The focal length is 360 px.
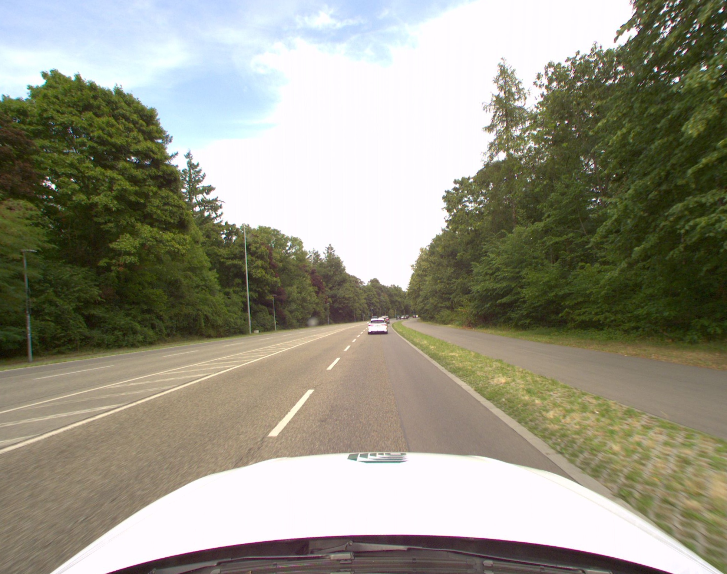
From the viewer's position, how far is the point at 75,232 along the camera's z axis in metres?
23.0

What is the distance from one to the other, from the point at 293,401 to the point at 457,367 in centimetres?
542

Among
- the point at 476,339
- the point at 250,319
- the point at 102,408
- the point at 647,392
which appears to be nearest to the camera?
the point at 647,392

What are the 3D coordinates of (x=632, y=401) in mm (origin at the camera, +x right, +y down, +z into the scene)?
(4362, 1832, 5578)

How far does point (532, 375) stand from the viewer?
8036 millimetres

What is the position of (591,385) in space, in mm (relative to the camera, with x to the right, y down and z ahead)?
(4526, 1925, 6869)

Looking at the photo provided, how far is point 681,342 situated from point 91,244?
33799 mm

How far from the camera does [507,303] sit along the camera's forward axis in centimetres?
2713

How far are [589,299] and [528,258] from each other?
18.6 feet

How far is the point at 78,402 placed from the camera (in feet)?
23.1

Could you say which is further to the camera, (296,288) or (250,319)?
(296,288)

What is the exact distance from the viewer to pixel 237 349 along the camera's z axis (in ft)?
63.3

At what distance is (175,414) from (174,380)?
3.94m

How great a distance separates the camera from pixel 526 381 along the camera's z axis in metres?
7.58

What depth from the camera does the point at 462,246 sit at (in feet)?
141

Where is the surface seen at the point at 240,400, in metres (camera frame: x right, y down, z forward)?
(-2.36, 2.15, 6.81)

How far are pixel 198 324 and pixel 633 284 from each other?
32374mm

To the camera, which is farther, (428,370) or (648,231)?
(648,231)

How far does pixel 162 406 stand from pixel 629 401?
8.04m

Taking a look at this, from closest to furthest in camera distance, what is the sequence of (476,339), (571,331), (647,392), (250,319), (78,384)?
(647,392) < (78,384) < (571,331) < (476,339) < (250,319)

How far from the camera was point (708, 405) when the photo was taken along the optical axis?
5036 millimetres

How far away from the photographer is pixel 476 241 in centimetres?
4654

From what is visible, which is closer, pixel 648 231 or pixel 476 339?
pixel 648 231
